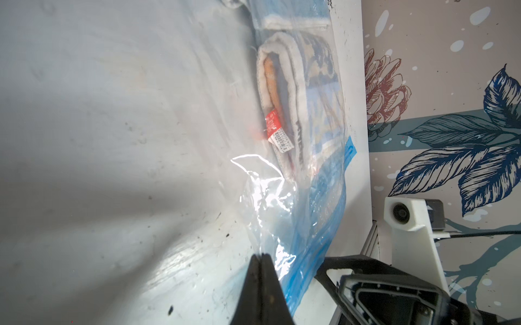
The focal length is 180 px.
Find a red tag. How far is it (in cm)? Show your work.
Position in the image: (275, 126)
Opposite edges: (267, 114), (285, 152)
Apparent size = sqrt((285 - 267)**2 + (152 - 114)**2) = 42 px
Physical size ~ 3.7 cm
Depth = focal length * physical size / apparent size = 180 * 3.7 / 42 = 15.9 cm
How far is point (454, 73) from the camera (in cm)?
45.6
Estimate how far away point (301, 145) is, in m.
0.18
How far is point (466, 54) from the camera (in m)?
0.44
